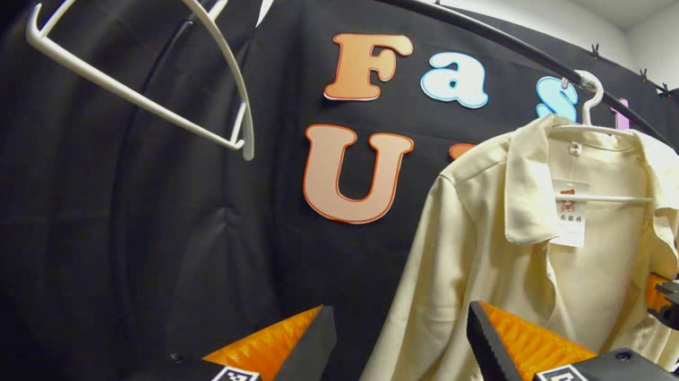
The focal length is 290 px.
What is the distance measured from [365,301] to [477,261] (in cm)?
61.1

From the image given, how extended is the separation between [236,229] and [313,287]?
12.74 inches

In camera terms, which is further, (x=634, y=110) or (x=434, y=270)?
(x=634, y=110)

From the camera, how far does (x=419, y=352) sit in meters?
0.308

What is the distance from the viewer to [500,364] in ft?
0.231

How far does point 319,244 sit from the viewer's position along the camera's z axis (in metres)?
0.866

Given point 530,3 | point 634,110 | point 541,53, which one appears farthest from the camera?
point 530,3

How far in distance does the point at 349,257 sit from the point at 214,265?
427 mm

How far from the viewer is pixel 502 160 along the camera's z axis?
0.296 metres

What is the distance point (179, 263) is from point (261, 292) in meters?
0.324

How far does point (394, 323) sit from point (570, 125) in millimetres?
367

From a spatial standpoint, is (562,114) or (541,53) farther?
(562,114)

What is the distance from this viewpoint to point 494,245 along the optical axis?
0.921 ft

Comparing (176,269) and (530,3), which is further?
(530,3)

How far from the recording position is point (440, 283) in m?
0.311

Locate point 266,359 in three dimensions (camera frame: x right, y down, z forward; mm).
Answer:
(-32, 72, 89)

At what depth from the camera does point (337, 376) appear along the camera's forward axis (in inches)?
32.65

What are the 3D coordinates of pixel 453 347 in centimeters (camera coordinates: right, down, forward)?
(12.4, 21.9, 27.7)

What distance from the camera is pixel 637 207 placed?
0.191 metres

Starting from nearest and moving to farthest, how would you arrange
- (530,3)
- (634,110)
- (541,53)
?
(541,53) < (634,110) < (530,3)

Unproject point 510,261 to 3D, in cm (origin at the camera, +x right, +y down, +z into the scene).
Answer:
(18.4, 9.4, 26.7)

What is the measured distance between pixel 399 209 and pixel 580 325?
60.0 cm

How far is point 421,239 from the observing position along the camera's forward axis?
340 millimetres
